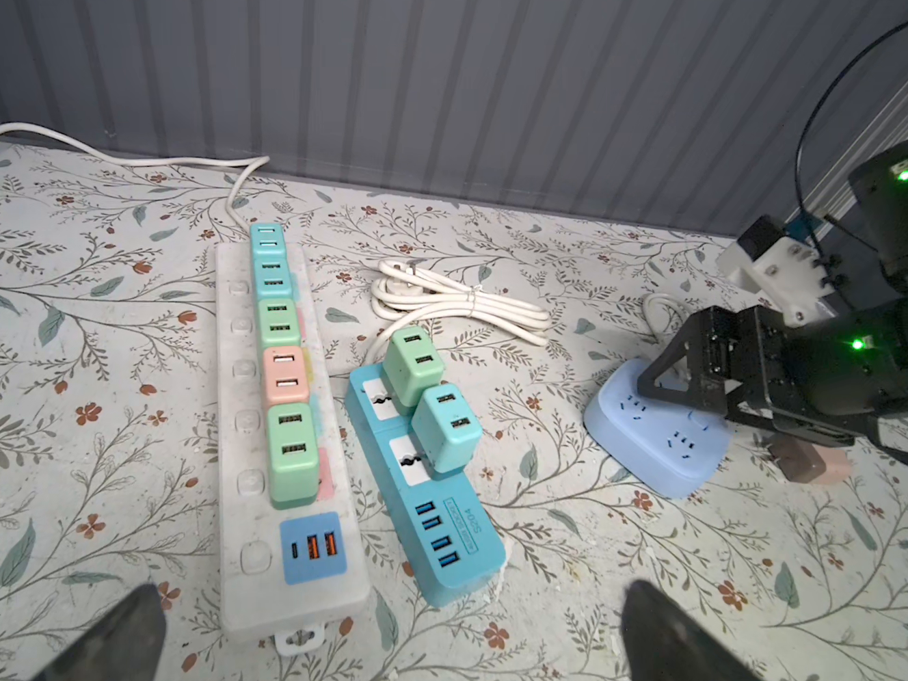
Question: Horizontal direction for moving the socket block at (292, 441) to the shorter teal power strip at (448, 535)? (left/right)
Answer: right

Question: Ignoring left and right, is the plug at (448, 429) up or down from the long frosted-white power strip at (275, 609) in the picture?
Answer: up

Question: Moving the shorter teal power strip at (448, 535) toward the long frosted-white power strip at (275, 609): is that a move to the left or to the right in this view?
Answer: left

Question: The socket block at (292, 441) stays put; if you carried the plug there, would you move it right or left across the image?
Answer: left

